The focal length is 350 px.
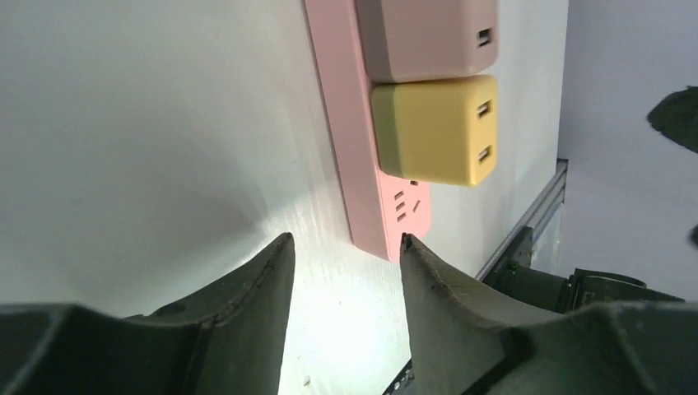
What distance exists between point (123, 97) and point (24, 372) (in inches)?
3.87

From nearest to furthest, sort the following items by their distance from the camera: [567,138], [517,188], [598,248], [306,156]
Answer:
1. [306,156]
2. [517,188]
3. [567,138]
4. [598,248]

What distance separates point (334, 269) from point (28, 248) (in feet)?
0.42

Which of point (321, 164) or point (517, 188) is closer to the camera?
point (321, 164)

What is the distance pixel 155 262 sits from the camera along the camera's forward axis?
0.401 ft

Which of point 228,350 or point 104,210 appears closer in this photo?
point 228,350

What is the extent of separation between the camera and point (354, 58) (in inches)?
5.63

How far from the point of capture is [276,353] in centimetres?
11.0

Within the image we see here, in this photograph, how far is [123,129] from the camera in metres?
0.11

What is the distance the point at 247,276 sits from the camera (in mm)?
97

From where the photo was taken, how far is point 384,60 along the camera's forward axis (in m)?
0.14

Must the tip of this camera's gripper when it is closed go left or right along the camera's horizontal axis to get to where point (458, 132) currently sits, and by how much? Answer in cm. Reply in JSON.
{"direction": "right", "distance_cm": 4.1}

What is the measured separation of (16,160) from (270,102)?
0.08 m

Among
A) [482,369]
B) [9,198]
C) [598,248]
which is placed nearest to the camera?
[482,369]

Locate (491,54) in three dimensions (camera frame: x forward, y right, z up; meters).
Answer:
(0.127, 0.051, 0.052)

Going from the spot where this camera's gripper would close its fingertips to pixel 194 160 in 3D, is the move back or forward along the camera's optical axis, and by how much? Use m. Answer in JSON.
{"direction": "back", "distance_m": 0.023}

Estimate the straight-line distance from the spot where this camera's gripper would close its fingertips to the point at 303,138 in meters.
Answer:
0.05

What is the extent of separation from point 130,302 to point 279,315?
0.05 metres

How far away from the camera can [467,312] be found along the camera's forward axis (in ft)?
0.23

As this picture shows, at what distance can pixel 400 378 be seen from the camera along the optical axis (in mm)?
271

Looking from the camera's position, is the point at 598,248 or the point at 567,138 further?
the point at 598,248

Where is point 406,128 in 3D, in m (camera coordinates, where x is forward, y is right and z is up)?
(0.143, 0.022, 0.028)

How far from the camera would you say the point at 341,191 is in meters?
0.19

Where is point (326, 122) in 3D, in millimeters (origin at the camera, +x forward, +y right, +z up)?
(172, -12, 37)

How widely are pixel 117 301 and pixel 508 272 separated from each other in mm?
370

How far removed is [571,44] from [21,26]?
61.8 centimetres

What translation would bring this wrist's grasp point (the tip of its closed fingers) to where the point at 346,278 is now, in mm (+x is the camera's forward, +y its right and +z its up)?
(53, -1, -28)
